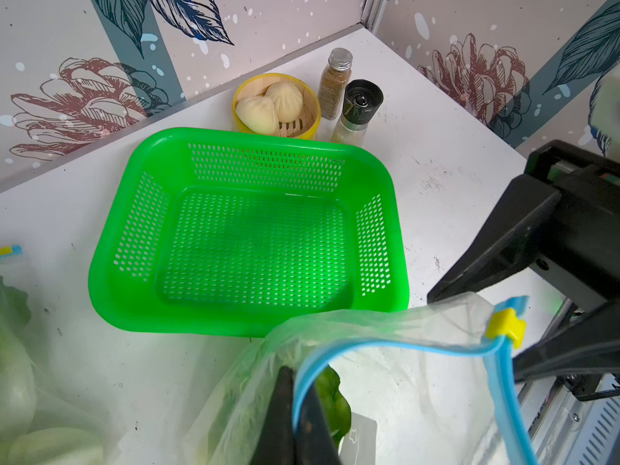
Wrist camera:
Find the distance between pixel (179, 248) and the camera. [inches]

~15.6 inches

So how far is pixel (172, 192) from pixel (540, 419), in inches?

~24.8 inches

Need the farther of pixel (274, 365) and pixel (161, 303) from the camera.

pixel (161, 303)

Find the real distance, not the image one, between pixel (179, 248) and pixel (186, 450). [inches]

~9.6 inches

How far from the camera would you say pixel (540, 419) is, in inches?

~15.7 inches

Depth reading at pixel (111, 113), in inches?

~18.2 inches

